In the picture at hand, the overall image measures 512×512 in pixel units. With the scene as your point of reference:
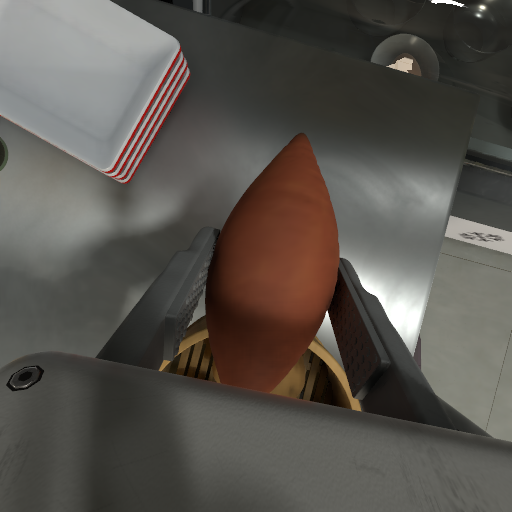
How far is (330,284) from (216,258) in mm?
53

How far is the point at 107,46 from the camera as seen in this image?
22.9 centimetres

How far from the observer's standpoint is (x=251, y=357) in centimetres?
9.7

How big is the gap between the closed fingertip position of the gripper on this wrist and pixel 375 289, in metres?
0.184

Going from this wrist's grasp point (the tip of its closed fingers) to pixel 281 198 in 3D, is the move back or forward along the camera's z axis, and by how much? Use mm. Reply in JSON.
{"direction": "back", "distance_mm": 43}

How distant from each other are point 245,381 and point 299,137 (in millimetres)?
125

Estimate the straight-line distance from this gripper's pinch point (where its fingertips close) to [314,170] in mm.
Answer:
53

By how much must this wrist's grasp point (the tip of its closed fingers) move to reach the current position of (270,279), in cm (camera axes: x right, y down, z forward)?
(-0.5, 1.1, -5.0)

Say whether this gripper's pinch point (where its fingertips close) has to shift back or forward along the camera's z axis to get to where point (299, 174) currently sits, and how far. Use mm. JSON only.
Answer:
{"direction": "back", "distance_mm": 35}

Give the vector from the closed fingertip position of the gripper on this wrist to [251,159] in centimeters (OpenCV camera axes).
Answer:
(-1.6, -10.8, 12.3)

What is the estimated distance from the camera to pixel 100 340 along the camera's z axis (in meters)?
0.265

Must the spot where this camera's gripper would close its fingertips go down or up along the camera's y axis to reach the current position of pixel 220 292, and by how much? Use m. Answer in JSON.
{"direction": "down", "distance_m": 0.017}

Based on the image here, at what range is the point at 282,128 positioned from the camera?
27.0 centimetres

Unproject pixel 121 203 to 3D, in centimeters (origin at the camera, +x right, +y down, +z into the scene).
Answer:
(-15.1, -5.9, 26.5)

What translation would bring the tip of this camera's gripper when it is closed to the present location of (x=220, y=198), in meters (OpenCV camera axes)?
(-0.051, -0.063, 0.122)

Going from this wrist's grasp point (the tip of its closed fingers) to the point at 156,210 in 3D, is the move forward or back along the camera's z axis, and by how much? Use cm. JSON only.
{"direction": "forward", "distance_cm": 12.0}

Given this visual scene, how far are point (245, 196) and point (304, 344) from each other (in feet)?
0.243

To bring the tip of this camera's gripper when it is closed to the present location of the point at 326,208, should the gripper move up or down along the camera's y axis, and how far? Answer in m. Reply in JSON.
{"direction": "up", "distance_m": 0.020}

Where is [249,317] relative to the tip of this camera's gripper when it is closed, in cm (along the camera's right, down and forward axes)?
(-1.3, 2.7, -5.0)

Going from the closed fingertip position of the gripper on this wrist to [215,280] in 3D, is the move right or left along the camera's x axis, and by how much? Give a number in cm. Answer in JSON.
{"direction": "left", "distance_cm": 2.8}
